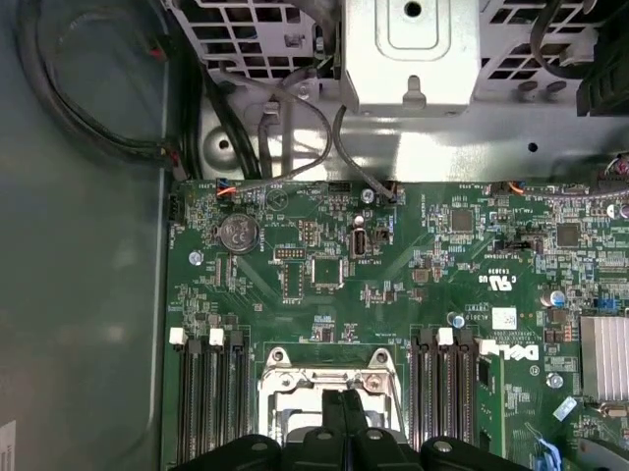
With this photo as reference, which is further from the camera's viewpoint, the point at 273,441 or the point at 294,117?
the point at 294,117

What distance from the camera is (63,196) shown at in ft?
0.432

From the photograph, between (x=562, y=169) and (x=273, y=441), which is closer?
(x=273, y=441)

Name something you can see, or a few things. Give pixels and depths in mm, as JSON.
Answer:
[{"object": "green circuit board", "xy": [413, 255], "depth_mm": 213}, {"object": "perforated metal bracket", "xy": [408, 50], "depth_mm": 136}]

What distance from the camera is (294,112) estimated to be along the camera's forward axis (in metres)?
0.234

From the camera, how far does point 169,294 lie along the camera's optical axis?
0.214 metres

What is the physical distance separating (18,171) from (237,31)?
0.117 meters

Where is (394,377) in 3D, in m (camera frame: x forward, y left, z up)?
(0.205, -0.042, -0.073)

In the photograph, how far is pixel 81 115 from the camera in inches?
5.17

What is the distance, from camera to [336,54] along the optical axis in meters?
0.158

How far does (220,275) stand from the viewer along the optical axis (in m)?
0.214

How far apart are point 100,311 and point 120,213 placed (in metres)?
0.043

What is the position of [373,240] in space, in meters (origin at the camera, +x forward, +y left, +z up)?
(0.212, -0.032, 0.000)

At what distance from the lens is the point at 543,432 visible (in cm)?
20.4

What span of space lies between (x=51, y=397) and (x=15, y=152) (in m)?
0.079

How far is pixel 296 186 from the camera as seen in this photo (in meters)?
0.217

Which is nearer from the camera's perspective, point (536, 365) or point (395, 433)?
point (395, 433)

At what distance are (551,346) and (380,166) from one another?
137mm
